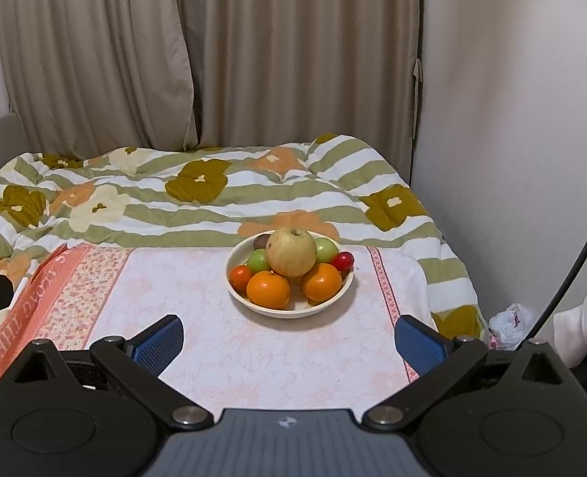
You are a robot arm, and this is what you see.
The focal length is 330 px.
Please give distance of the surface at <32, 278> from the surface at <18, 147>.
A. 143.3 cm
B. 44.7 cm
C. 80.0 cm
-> A
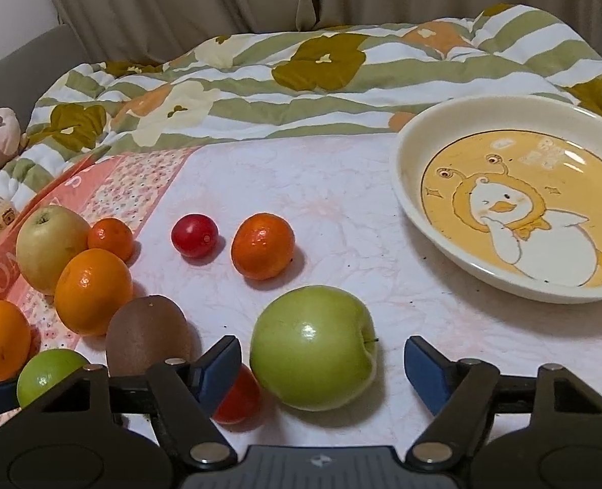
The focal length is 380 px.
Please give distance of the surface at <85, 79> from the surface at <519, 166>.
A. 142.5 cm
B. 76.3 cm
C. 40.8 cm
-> A
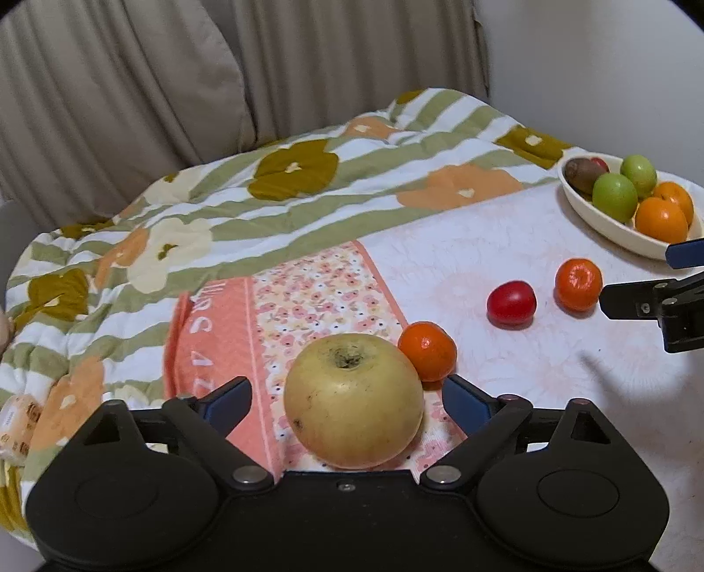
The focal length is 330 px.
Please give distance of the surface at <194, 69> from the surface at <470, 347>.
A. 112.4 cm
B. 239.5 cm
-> A
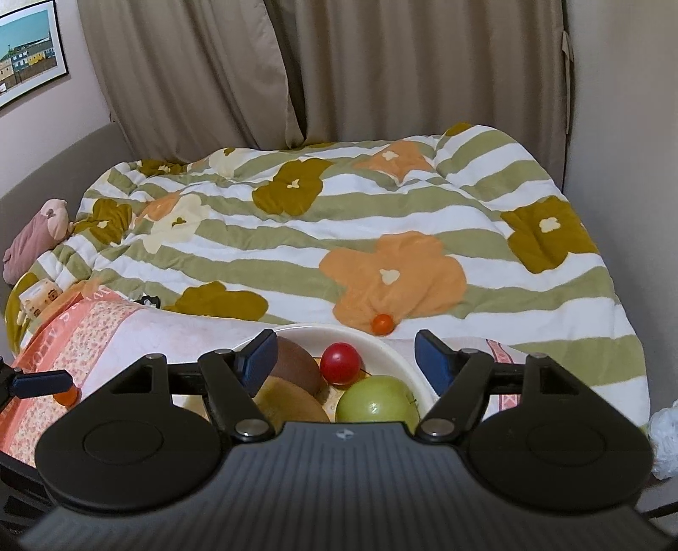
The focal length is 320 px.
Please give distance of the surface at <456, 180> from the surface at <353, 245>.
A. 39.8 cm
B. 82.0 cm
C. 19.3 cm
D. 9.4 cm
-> A
